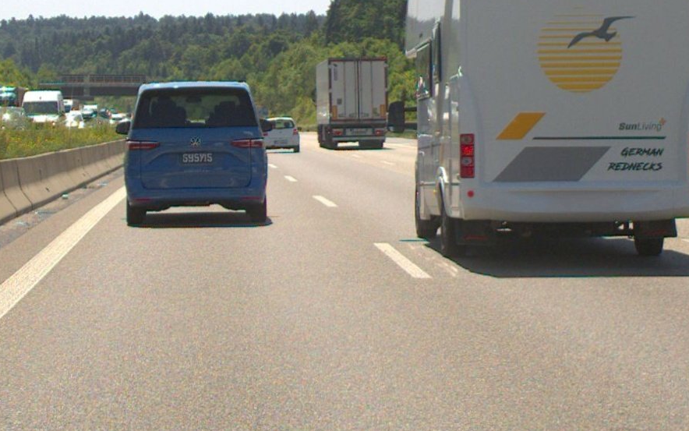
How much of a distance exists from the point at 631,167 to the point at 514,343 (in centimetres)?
718

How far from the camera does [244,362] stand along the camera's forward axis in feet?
51.5

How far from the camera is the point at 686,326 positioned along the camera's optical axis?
18.3 meters

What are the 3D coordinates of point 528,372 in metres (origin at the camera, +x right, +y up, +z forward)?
(1.04, -0.88, 15.16)

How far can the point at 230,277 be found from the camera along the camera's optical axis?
2344cm

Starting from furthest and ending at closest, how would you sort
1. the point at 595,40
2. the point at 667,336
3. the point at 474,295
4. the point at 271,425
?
the point at 595,40 > the point at 474,295 > the point at 667,336 > the point at 271,425

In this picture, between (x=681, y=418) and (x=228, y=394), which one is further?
(x=228, y=394)

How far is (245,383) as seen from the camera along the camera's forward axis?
1457 cm

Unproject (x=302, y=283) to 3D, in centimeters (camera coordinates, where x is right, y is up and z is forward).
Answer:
(-37, -57, 2287)

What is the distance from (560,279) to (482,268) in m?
1.49

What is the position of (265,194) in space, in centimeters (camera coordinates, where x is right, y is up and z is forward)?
(-98, 26, 3312)

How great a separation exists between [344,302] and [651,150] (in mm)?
4759

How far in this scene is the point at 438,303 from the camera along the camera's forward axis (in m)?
20.1

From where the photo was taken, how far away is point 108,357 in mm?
16178

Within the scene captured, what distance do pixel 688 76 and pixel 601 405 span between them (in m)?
10.9

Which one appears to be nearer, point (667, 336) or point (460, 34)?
point (667, 336)

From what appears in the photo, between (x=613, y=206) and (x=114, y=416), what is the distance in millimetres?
11435

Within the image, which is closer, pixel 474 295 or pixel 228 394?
pixel 228 394

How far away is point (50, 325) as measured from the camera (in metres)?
18.6

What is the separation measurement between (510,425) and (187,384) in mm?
2475

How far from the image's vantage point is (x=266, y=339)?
17.1 metres

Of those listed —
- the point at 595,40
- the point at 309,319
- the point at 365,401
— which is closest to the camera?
the point at 365,401

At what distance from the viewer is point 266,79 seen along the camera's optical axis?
110 feet
